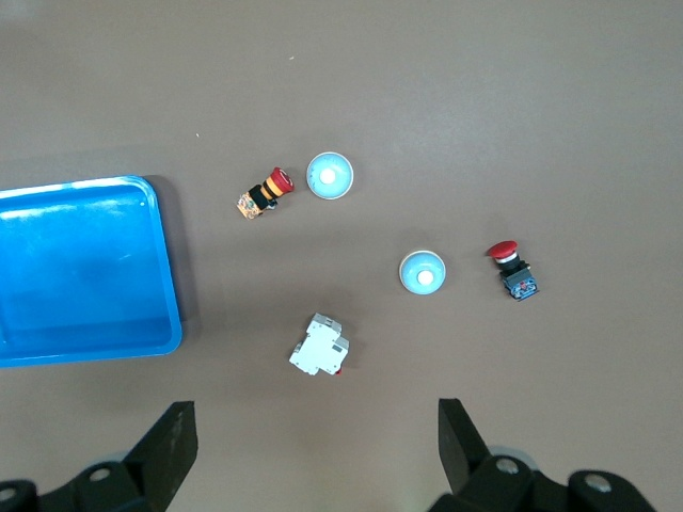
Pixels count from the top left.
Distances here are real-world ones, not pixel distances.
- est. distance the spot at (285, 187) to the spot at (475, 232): 10.6 in
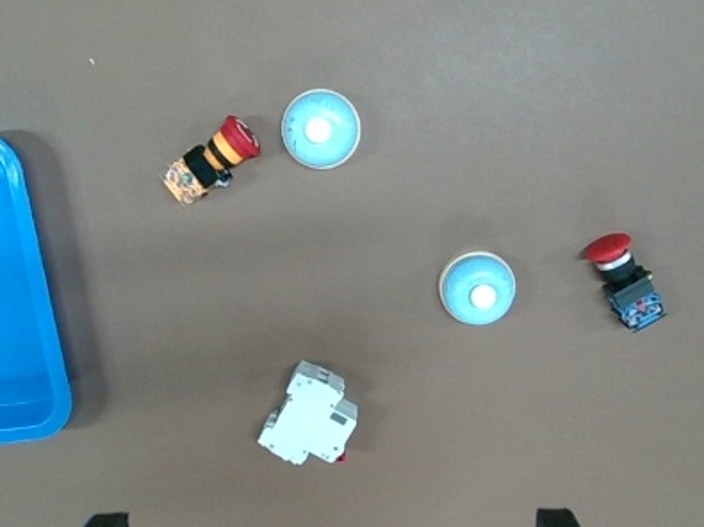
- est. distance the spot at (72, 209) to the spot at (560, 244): 16.4 in
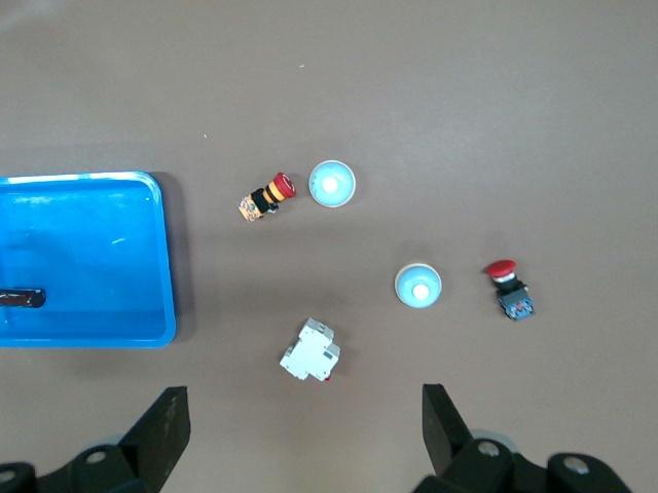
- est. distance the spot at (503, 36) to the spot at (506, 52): 0.8 in
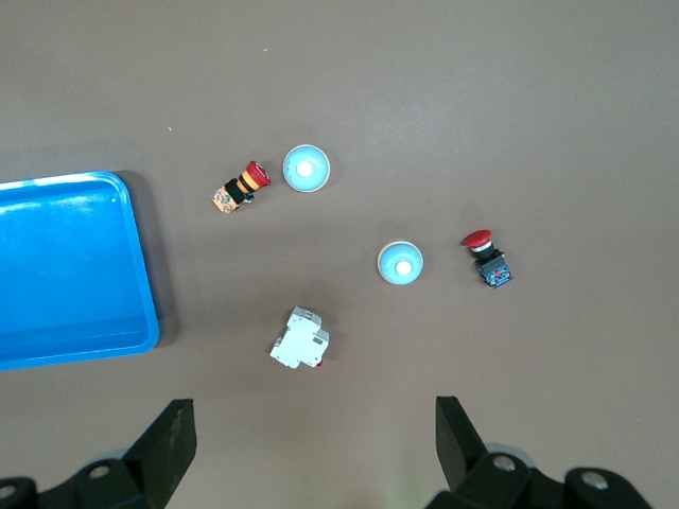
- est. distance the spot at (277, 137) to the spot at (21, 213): 15.1 in
